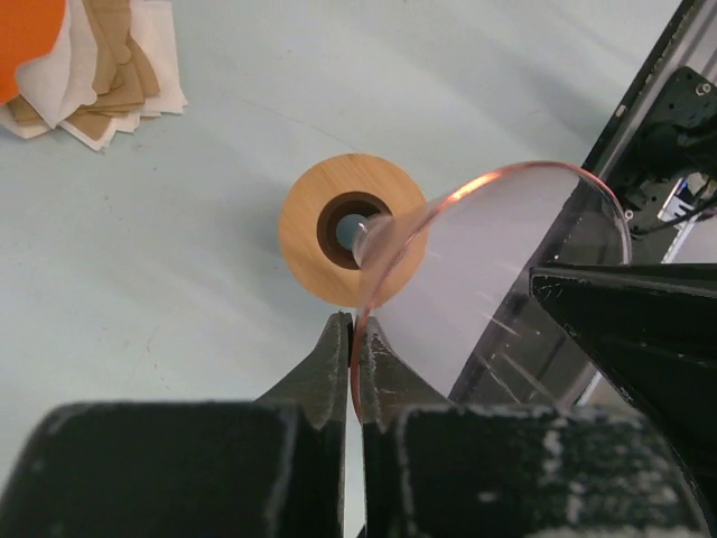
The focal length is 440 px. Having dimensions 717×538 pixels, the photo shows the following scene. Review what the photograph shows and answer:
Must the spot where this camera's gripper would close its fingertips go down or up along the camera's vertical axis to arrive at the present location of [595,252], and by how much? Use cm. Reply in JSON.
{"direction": "up", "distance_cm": 2.5}

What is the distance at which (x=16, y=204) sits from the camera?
1.495ft

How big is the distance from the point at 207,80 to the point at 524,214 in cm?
42.0

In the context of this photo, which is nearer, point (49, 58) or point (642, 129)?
point (49, 58)

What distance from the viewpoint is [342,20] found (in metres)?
0.476

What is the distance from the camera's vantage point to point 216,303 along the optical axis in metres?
0.475

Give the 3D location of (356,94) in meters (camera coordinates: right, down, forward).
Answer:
(-0.006, -0.196, 0.480)

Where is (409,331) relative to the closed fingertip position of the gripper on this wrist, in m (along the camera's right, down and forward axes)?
(0.021, 0.006, 0.030)

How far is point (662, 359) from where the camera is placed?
0.501 ft

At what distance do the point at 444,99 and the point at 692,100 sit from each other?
29.0cm

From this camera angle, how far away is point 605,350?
0.547 feet

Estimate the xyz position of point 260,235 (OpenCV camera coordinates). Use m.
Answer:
(-0.111, -0.040, 0.477)

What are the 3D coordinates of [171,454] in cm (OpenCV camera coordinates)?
(-1.4, 1.3, 3.2)

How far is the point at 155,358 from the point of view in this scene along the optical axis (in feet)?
1.546

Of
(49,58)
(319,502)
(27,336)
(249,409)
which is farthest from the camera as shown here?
(27,336)

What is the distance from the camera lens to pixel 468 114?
0.491m

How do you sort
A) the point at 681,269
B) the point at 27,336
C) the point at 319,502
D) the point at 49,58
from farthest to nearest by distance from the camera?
the point at 27,336 > the point at 49,58 > the point at 681,269 > the point at 319,502

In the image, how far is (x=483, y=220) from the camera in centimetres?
16.9

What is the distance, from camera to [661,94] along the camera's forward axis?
19.72 inches

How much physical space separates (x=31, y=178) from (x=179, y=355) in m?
0.242

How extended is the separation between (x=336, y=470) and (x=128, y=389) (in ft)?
1.631

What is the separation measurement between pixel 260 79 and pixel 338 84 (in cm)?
8.5

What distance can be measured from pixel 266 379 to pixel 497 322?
0.353 metres

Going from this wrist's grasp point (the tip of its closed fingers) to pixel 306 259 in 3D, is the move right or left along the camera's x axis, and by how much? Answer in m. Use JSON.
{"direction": "left", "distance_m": 0.042}

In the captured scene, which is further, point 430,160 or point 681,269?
point 430,160

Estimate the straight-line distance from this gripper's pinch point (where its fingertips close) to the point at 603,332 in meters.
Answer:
0.095

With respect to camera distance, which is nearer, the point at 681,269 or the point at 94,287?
the point at 681,269
